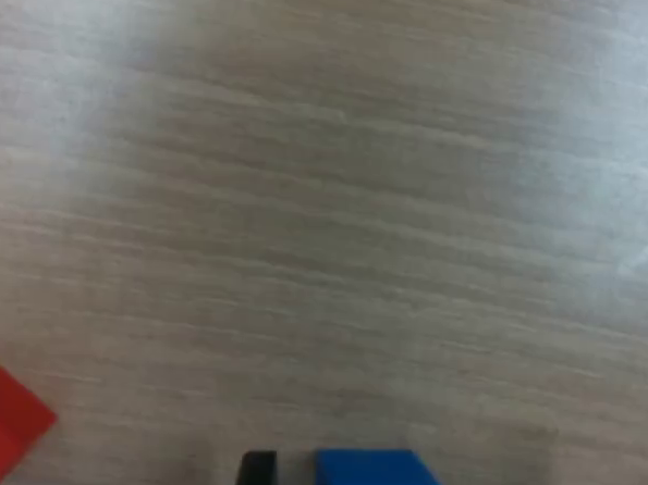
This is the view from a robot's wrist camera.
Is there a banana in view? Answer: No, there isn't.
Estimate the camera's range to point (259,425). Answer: About 16.7 cm.
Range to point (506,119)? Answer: About 17.4 cm.
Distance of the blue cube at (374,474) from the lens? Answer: About 15.2 cm.
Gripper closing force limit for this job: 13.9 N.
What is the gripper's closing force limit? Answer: 13.9 N
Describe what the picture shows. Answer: A slightly blurry view of a wood-grain surface, with a red object, a blue object and a small dark object partly visible near the edges.
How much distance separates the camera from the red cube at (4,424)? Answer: About 14.0 cm.
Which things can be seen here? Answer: A wood-grain surface, a red object, a blue object and a small black object.
